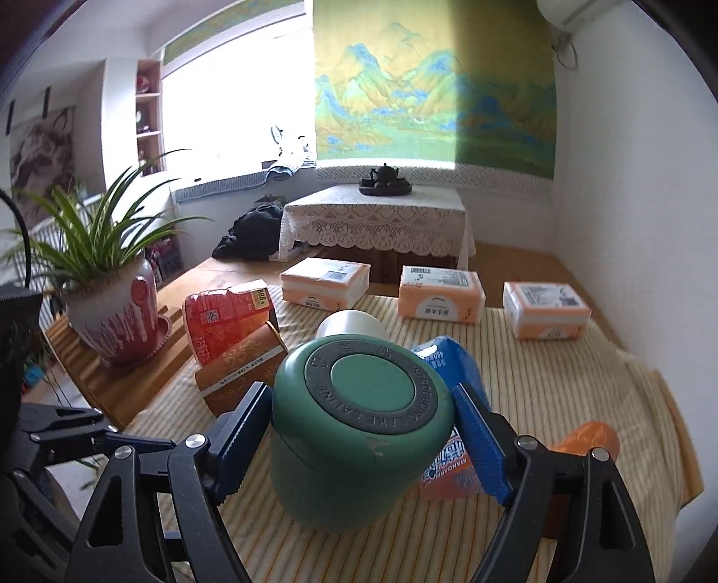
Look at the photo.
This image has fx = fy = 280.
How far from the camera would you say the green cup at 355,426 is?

8.6 centimetres.

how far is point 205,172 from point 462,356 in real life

296.8 centimetres.

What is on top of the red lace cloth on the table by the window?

The lace cloth is white; a dark teapot sits on it

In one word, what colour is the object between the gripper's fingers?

Green

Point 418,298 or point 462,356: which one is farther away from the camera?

Point 418,298.

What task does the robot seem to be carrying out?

Picking up a green container

